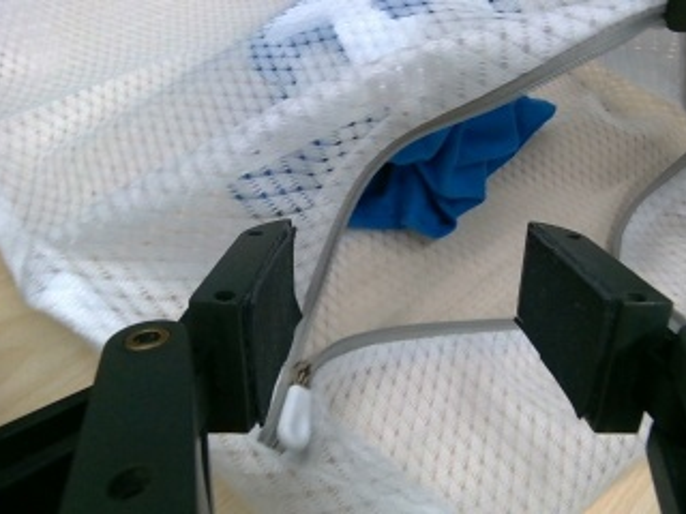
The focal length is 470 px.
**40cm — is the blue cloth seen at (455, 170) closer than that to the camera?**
Yes.

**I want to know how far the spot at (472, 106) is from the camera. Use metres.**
Approx. 0.146m.

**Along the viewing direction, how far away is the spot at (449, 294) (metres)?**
Approx. 0.212m.

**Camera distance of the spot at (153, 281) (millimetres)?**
Approx. 201mm.

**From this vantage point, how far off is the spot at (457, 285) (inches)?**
Approx. 8.4in.

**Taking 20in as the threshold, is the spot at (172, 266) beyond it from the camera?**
No.

